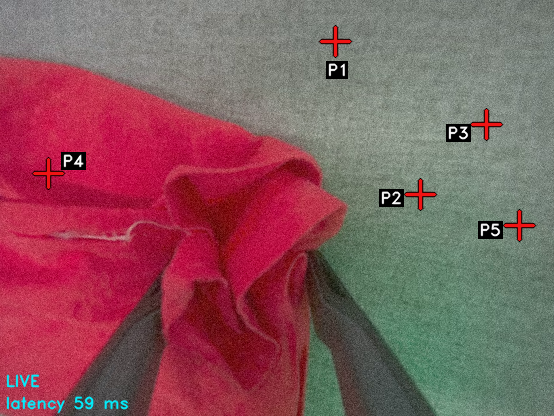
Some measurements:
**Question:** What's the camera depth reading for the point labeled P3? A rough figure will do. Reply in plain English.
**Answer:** Estimated at 8 cm.

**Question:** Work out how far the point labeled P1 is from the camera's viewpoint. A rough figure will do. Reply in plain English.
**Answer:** About 8 cm.

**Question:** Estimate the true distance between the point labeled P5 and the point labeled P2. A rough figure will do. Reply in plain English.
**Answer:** Close to 3 cm.

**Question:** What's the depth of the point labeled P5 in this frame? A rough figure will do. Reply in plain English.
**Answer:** Estimated at 8 cm.

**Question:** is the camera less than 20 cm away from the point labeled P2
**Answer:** Yes

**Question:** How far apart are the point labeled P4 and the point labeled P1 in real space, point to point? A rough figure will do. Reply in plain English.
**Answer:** ~10 cm

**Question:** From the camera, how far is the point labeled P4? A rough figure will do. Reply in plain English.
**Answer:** The point labeled P4 sits about 9 cm away.

